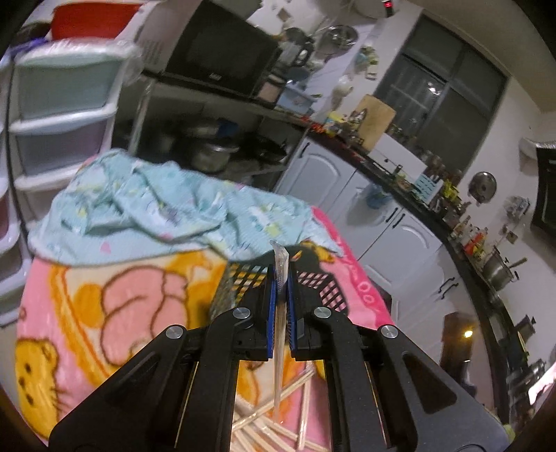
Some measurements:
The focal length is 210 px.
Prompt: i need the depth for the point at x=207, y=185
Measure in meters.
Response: 0.447

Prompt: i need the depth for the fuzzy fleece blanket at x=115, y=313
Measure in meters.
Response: 0.211

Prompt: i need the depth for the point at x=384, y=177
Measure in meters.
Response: 1.379

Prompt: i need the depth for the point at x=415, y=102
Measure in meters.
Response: 1.516

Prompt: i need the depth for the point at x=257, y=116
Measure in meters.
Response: 1.437

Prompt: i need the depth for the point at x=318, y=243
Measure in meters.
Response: 0.602

